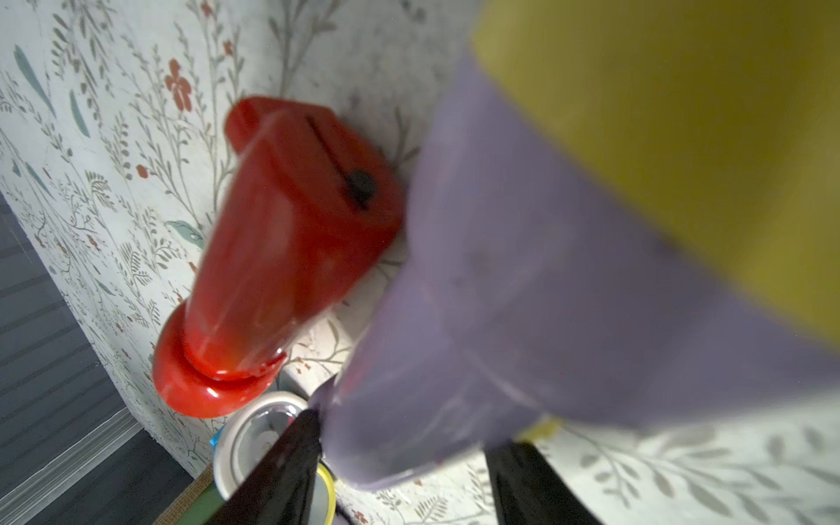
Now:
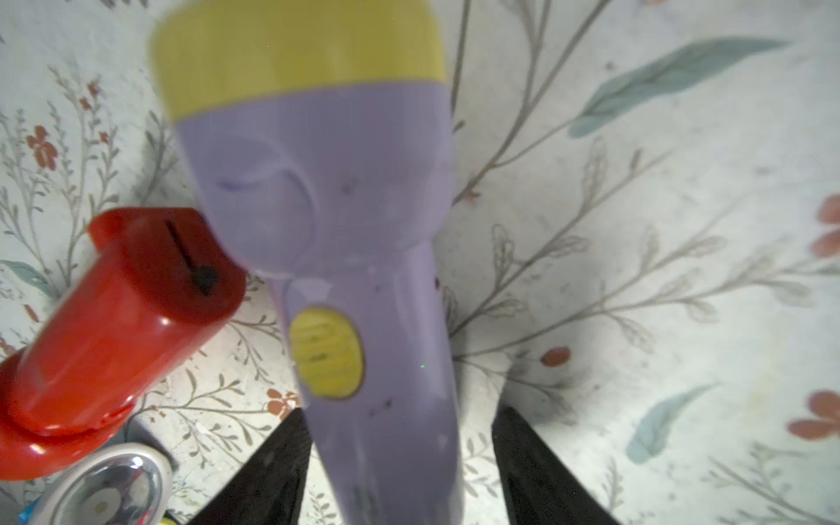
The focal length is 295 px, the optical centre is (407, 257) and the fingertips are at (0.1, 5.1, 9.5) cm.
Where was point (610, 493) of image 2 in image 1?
out of view
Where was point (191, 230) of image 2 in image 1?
[334, 130]
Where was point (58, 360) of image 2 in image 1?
[216, 299]
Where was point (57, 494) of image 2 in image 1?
[233, 431]
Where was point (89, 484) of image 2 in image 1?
[256, 425]
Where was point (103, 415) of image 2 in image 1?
[261, 364]
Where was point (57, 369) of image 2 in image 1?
[216, 309]
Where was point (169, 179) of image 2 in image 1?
[298, 80]
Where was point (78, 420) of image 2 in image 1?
[240, 366]
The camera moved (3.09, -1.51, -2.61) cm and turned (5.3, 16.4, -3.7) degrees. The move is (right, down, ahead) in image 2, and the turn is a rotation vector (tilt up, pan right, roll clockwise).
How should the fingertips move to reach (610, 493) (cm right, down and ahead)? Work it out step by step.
Same point in image 1: out of view, so can't triangulate
Depth by eye ≈ 9.4 cm
Right of the camera ≈ 6.5 cm
Down from the camera ≈ 7.0 cm
Offset = (right, down, depth) - fingertips = (6.5, 7.0, 9.4) - (0.1, 5.1, 9.5) = (6.4, 1.9, -0.1) cm
Is that point where the fingertips would close? no
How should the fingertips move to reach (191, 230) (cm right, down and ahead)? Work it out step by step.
Same point in image 1: (334, 130)
Lens distortion: small
Corrected for the turn = (334, 130) rotated by (-5.3, -16.4, 3.7) degrees = (248, 141)
Parallax in y = 141 - 230 = -89 px
Pixels from centre = 141 - 257 = -116 px
Depth = (focal length × move down - pixels from centre × move ahead) / parallax = (295 × (-1.51) - (-116) × (-2.61)) / (-89) = (-445.45 - 302.76) / (-89) = -748.21 / (-89) = 8.4 cm
Right of the camera = (x - centre x) × depth / focal length = (191 - 407) × 8.4 / 295 = -6.2 cm
Down from the camera = (y - centre y) × depth / focal length = (230 - 257) × 8.4 / 295 = -0.8 cm
Offset = (right, down, depth) - fingertips = (-6.2, -0.8, 8.4) - (0.1, 5.1, 9.5) = (-6.3, -5.9, -1.1) cm
Is that point where the fingertips would close? no
